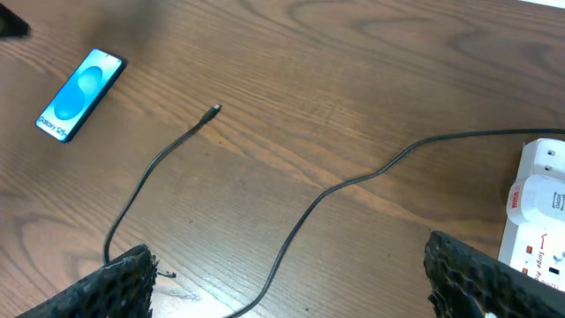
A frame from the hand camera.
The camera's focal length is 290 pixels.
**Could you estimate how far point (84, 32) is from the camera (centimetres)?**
It's roughly 50 centimetres from the lens.

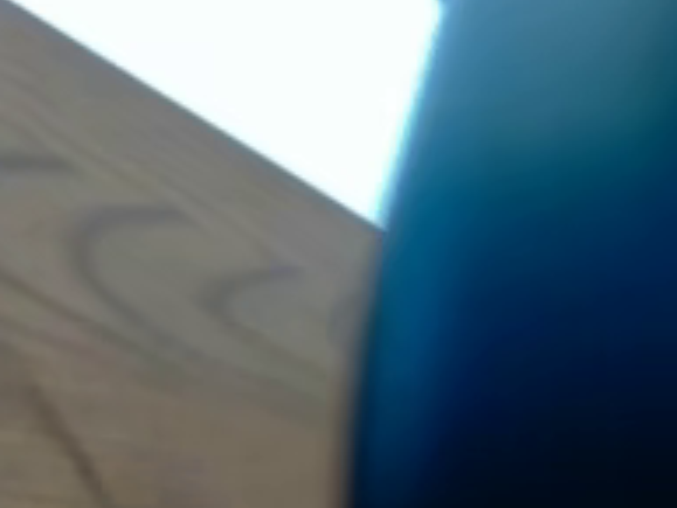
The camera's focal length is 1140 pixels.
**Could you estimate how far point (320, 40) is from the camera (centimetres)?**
It's roughly 59 centimetres from the lens.

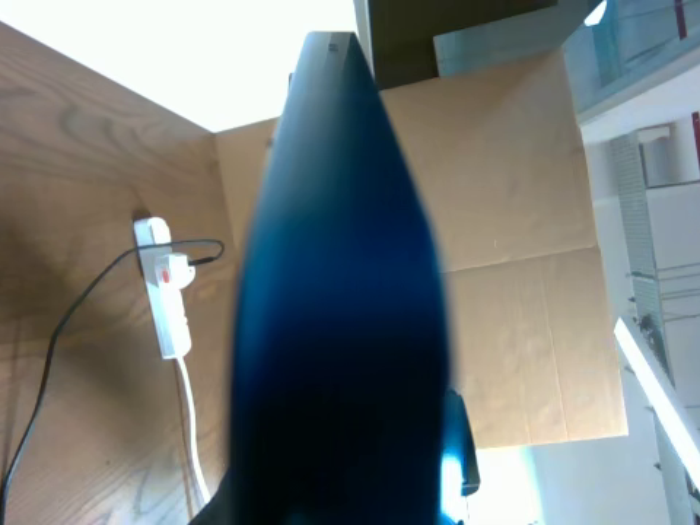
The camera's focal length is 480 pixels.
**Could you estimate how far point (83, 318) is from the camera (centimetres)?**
It's roughly 51 centimetres from the lens.

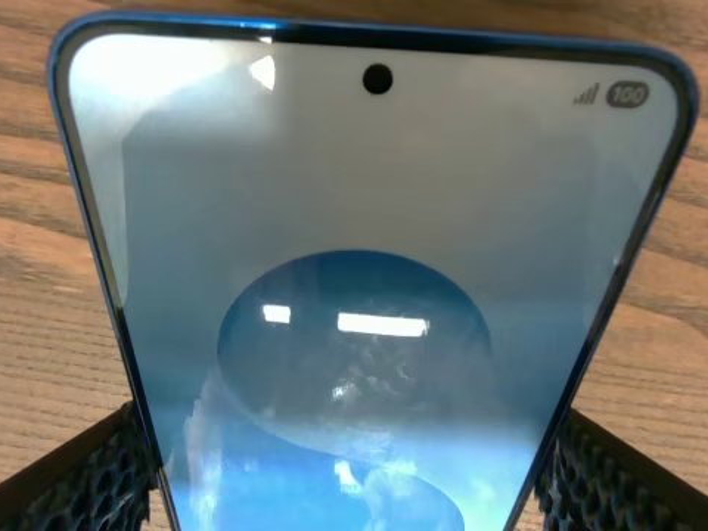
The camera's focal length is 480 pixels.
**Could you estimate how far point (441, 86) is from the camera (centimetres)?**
It's roughly 7 centimetres from the lens.

